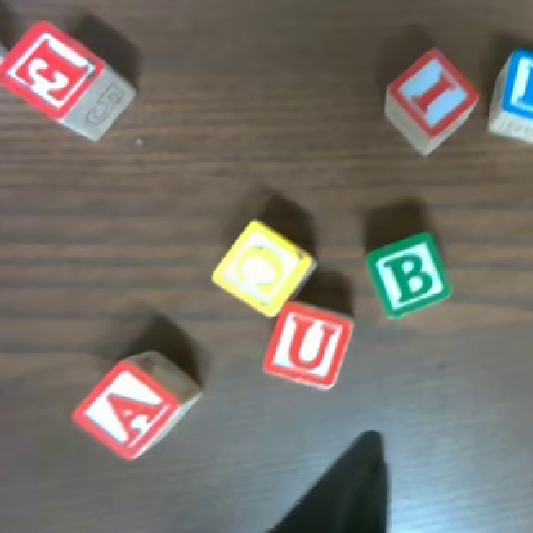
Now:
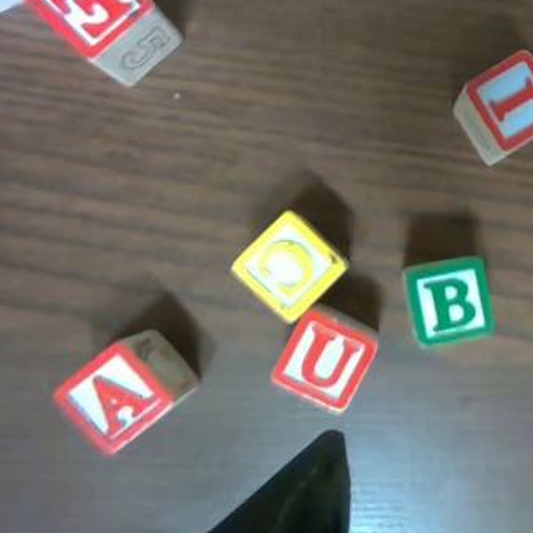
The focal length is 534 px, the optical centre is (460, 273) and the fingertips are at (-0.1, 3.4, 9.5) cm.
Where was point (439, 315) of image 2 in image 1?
[401, 288]
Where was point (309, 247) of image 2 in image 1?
[277, 249]
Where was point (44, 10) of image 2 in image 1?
[13, 85]
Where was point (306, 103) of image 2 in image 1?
[254, 129]
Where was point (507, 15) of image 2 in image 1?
[418, 23]
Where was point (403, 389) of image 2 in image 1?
[384, 365]
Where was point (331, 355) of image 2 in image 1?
[312, 339]
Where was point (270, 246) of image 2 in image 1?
[242, 253]
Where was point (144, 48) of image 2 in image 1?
[104, 104]
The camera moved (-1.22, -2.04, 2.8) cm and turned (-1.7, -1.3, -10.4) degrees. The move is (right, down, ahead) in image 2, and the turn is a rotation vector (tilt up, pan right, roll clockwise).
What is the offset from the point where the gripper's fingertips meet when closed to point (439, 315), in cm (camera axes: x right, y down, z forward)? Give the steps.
Match in image 1: (401, 288)
Lens distortion: small
With the camera's turn undone = (401, 288) rotated by (1.7, 1.3, 10.4) degrees = (413, 262)
Disparity in y = 262 − 315 = -53 px
Pixels from centre = 262 − 273 = -11 px
Depth = (focal length × move down − pixels from centre × move ahead) / disparity = (534 × (-2.04) − (-11) × 2.8) / (-53) = (-1089.36 − (-30.8)) / (-53) = -1058.56 / (-53) = 20.0 cm
Right of the camera = (x − centre x) × depth / focal length = (439 − 460) × 20.0 / 534 = -0.8 cm
Down from the camera = (y − centre y) × depth / focal length = (315 − 273) × 20.0 / 534 = 1.6 cm
Offset = (right, down, depth) − fingertips = (-0.8, 1.6, 20.0) − (-0.1, 3.4, 9.5) = (-0.7, -1.8, 10.5) cm
Is that point where the fingertips would close? no
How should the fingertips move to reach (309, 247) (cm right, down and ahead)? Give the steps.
Match in image 1: (277, 249)
Lens distortion: small
With the camera's turn undone = (277, 249) rotated by (1.7, 1.3, 10.4) degrees = (299, 202)
Disparity in y = 202 − 247 = -45 px
Pixels from centre = 202 − 273 = -71 px
Depth = (focal length × move down − pixels from centre × move ahead) / disparity = (534 × (-2.04) − (-71) × 2.8) / (-45) = (-1089.36 − (-198.8)) / (-45) = -890.56 / (-45) = 19.8 cm
Right of the camera = (x − centre x) × depth / focal length = (309 − 460) × 19.8 / 534 = -5.6 cm
Down from the camera = (y − centre y) × depth / focal length = (247 − 273) × 19.8 / 534 = -1.0 cm
Offset = (right, down, depth) − fingertips = (-5.6, -1.0, 19.8) − (-0.1, 3.4, 9.5) = (-5.5, -4.4, 10.3) cm
Is that point where the fingertips would close? no
